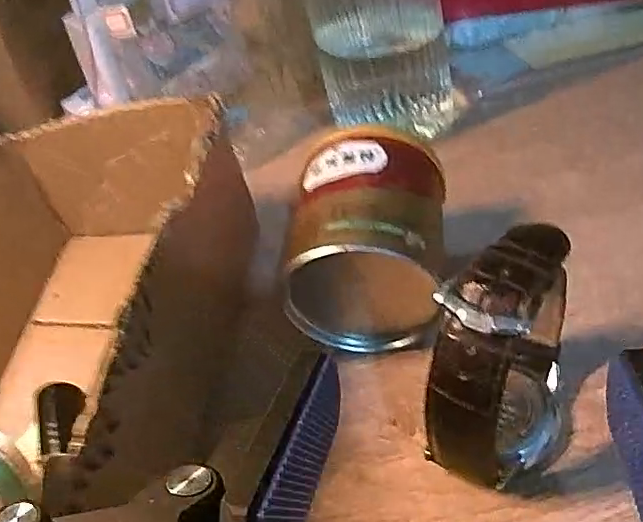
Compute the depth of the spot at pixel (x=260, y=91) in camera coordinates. 30.6 cm
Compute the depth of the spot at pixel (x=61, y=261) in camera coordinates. 28.7 cm
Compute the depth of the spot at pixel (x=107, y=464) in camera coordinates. 14.5 cm
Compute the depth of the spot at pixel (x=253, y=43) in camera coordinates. 28.8 cm
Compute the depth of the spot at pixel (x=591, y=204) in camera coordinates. 24.2 cm
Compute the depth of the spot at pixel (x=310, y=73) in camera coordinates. 32.0 cm
